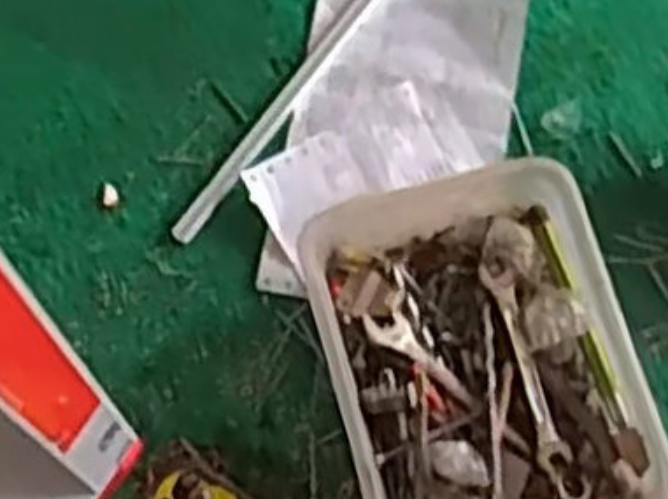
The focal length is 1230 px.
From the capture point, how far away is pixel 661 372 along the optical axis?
0.739 meters

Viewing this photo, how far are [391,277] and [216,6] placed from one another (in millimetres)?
235

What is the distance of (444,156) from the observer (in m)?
0.785

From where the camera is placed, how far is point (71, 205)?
0.781 metres

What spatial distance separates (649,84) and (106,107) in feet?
1.158

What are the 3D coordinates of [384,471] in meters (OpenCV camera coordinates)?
(0.029, 0.128, 0.701)

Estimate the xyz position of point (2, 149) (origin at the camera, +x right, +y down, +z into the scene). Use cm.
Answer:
(-20.9, -6.3, 78.6)

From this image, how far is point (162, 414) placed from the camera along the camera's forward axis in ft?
2.427

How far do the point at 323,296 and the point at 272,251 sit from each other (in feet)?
0.216

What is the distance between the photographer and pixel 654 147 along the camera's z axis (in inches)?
31.26

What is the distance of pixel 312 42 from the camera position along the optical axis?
0.820 meters

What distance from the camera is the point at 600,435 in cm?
69.0

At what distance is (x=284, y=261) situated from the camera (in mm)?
763

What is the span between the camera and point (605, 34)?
82.4 centimetres

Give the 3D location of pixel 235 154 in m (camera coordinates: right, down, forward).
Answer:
(-0.063, -0.060, 0.793)

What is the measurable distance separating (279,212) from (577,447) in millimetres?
233

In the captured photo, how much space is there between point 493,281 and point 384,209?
0.260ft

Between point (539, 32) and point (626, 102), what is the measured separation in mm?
74
